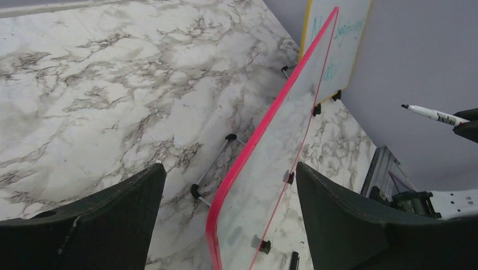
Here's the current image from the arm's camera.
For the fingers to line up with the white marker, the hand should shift 217 millimeters to the right.
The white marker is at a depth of 257 millimeters.
